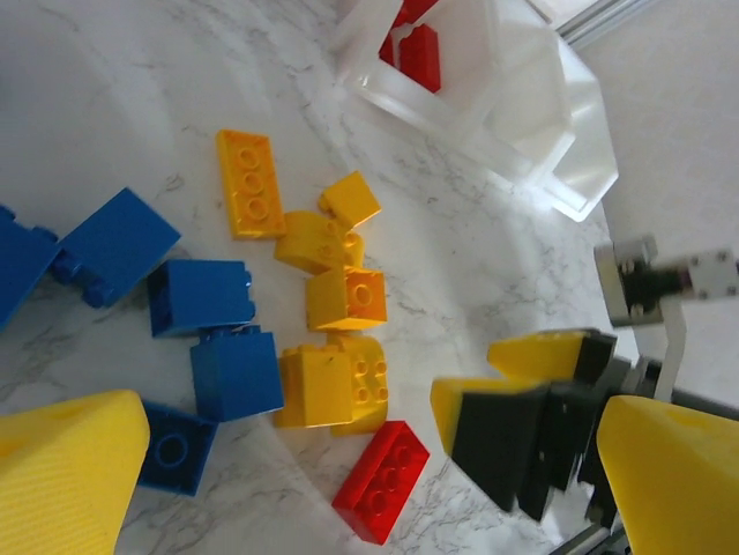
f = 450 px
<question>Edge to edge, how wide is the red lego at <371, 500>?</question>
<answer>Around 1.4 in</answer>
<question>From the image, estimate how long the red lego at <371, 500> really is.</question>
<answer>Around 2.6 in</answer>
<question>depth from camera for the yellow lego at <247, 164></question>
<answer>Around 10.7 in</answer>
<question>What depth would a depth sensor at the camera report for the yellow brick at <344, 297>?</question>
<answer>Around 9.9 in</answer>
